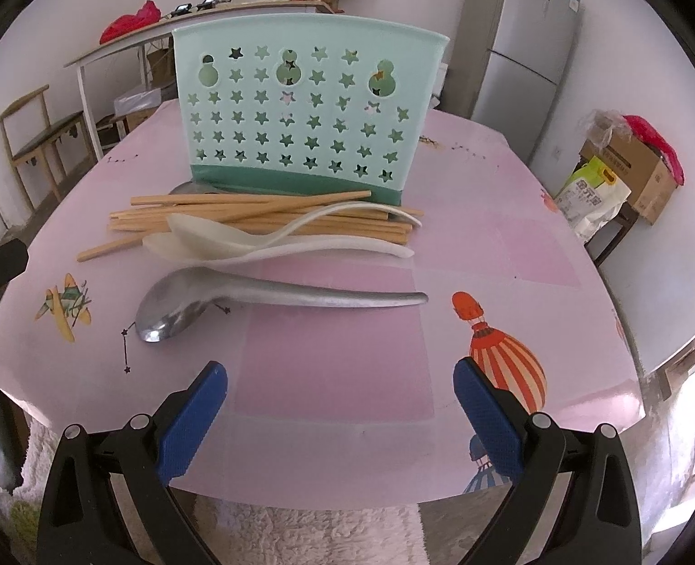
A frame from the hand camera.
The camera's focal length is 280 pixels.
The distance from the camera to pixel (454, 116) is 19.9 inches.
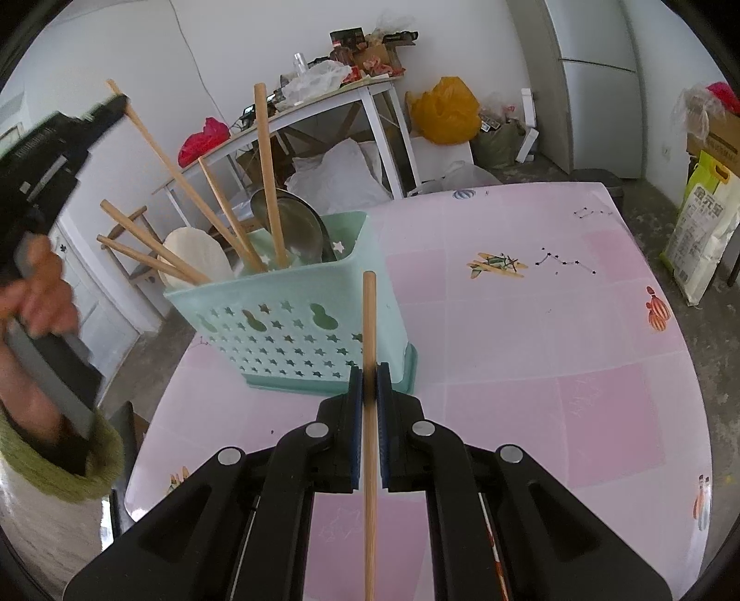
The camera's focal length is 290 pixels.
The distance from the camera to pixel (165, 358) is 49.8 inches.
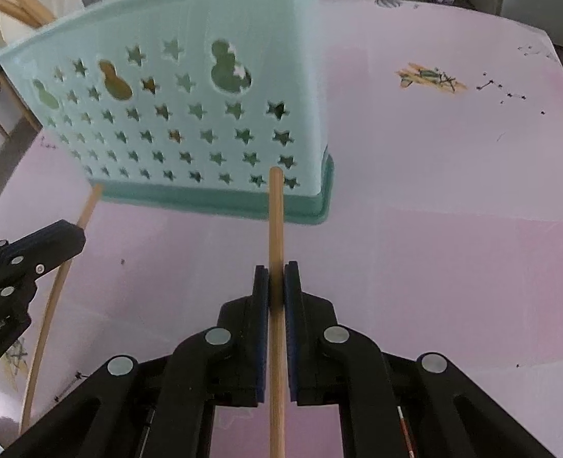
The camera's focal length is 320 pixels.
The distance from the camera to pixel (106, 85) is 4.8 inches.
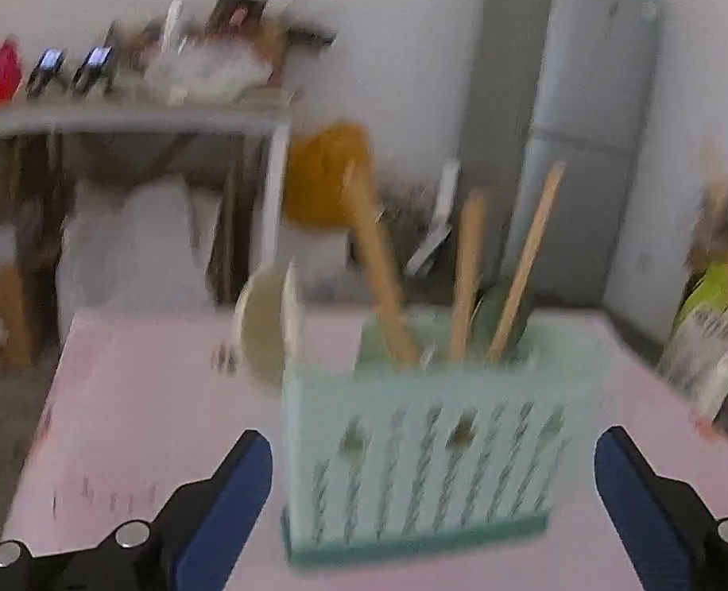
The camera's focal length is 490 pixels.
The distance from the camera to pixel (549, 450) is 10.7 inches.
